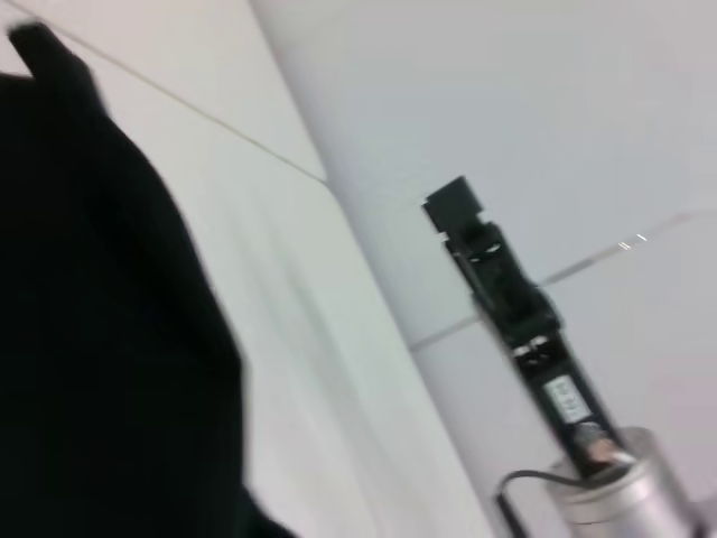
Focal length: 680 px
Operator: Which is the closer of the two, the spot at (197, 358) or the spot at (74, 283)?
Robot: The spot at (74, 283)
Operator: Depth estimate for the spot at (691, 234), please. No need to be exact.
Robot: 63 cm
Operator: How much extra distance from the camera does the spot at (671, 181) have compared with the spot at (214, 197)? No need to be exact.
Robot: 19 cm
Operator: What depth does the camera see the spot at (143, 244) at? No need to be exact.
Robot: 31 cm
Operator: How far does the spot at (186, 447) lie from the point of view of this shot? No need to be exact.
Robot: 28 cm
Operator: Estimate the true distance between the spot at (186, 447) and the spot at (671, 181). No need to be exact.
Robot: 54 cm
